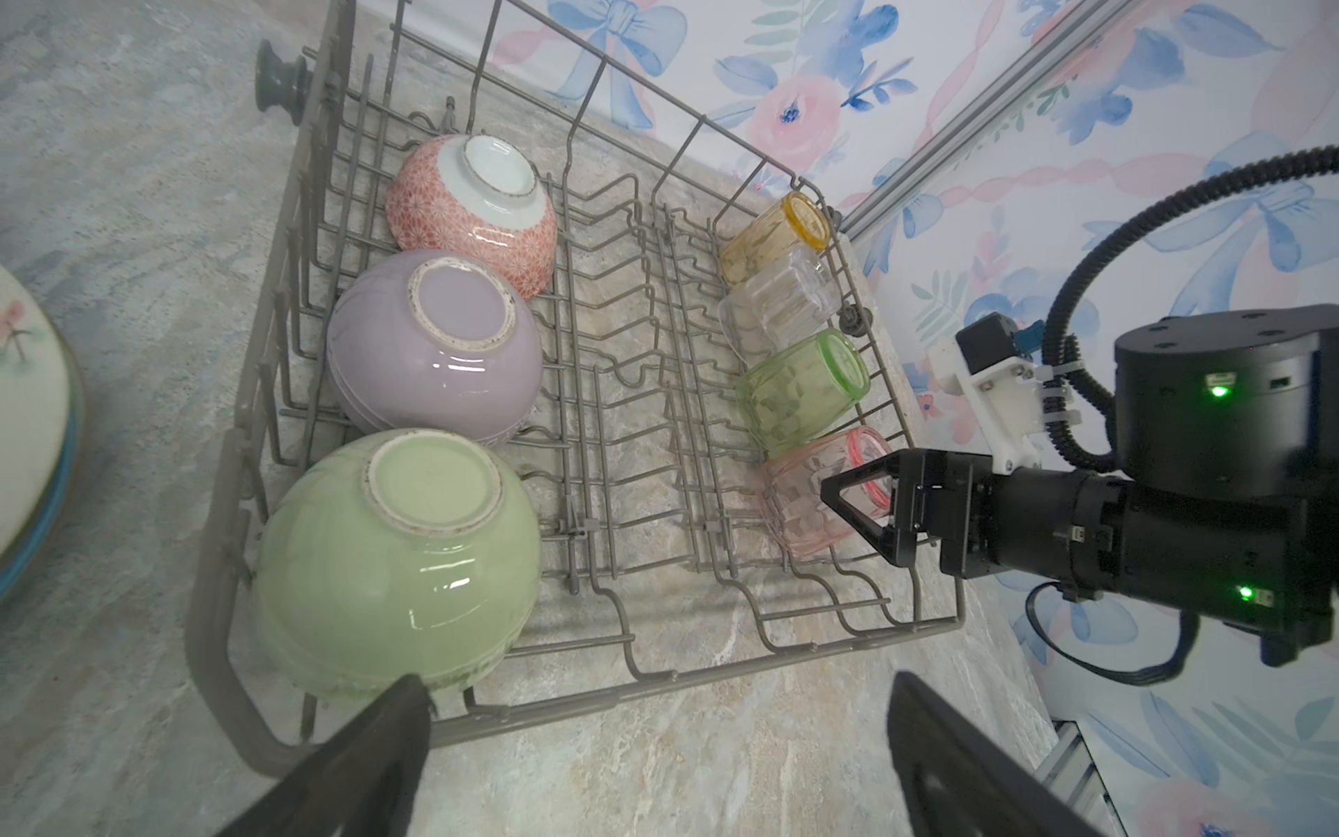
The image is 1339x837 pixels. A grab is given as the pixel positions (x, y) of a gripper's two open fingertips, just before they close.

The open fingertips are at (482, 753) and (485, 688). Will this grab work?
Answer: Yes

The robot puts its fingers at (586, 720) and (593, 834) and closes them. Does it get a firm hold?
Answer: No

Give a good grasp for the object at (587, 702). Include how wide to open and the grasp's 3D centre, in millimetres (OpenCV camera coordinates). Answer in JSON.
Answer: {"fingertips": [[553, 668], [557, 747]], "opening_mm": 30, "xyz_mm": [-47, 117, 212]}

